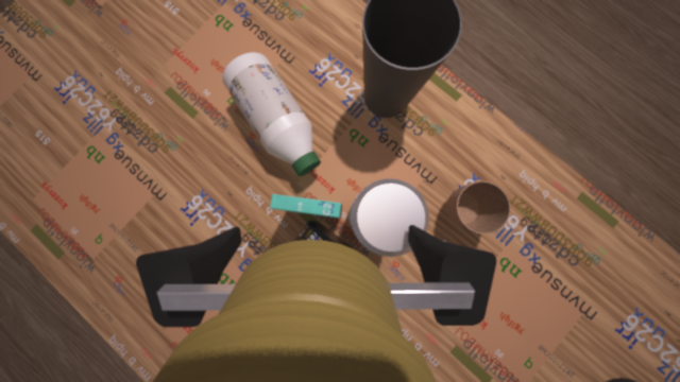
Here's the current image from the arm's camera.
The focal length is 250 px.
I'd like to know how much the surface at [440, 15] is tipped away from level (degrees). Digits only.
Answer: 86
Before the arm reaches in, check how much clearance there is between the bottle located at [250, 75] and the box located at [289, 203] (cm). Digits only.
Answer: 2.5
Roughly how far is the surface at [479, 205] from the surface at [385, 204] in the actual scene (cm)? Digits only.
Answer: 17.9
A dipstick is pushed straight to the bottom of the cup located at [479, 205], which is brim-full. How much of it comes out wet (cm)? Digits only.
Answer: 4.4
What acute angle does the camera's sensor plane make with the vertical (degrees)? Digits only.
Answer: 85
